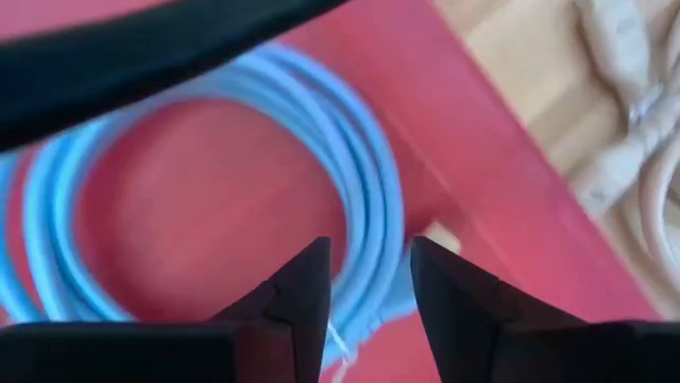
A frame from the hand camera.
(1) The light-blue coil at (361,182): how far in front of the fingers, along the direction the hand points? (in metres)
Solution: 0.025
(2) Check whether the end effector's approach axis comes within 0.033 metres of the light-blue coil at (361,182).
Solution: yes
